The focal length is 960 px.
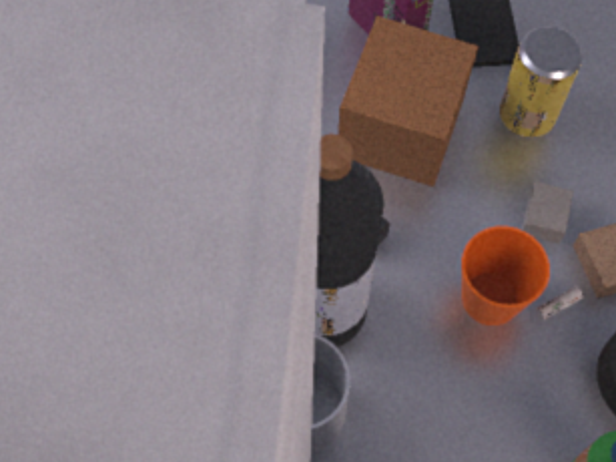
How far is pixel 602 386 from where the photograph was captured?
93.0 centimetres

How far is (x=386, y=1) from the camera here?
3.431 ft

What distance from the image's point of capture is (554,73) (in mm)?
961

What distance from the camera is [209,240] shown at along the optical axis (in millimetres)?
254

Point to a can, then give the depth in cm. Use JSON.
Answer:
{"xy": [540, 81], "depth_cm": 97.1}

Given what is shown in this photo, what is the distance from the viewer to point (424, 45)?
100.2 centimetres

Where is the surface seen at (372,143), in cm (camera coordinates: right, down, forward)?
(6.8, -9.2, 100.6)

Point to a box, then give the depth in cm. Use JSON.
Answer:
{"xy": [406, 99], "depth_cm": 97.2}

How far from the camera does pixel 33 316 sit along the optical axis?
244mm

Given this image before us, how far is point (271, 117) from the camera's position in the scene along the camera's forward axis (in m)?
0.270

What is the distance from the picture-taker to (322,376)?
0.942m
